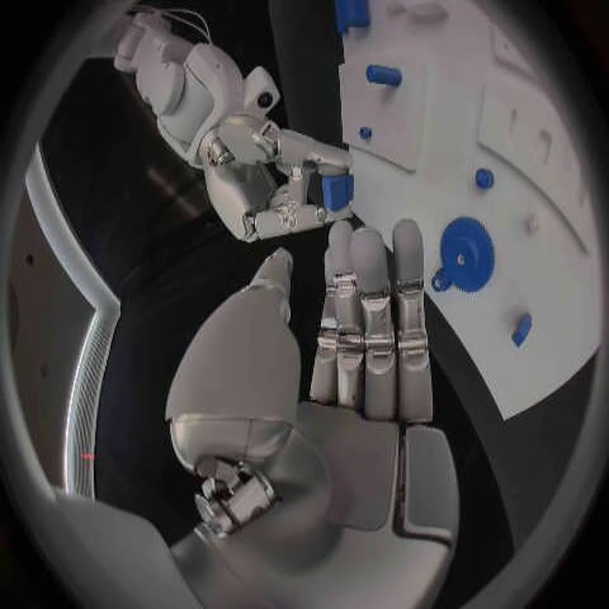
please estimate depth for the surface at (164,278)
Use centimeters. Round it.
About 114 centimeters
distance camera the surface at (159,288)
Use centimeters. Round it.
About 109 centimeters
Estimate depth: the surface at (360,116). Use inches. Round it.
About 6 inches
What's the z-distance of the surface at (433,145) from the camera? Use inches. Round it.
About 4 inches
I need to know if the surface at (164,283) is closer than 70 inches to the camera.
Yes
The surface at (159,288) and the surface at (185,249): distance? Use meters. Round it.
About 0.34 meters
